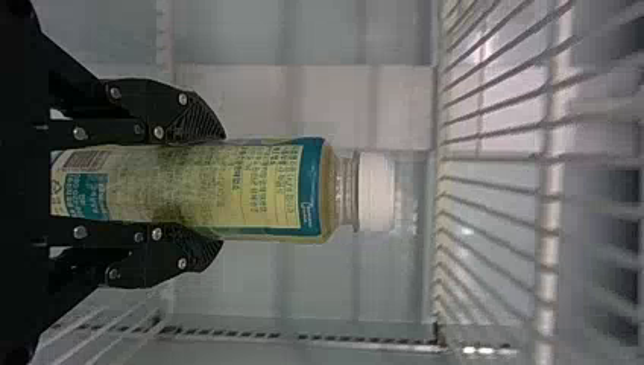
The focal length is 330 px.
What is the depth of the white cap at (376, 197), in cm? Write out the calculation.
Physical span ≈ 3.7 cm
Opposite edges: (376, 152), (376, 230)
Apparent span = 230 − 152 = 78 px
Distance = focal length × physical span / apparent span = 330 × 3.7 / 78 = 15.7 cm
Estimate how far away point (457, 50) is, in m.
0.302
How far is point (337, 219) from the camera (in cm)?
16.0
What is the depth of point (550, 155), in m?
0.156
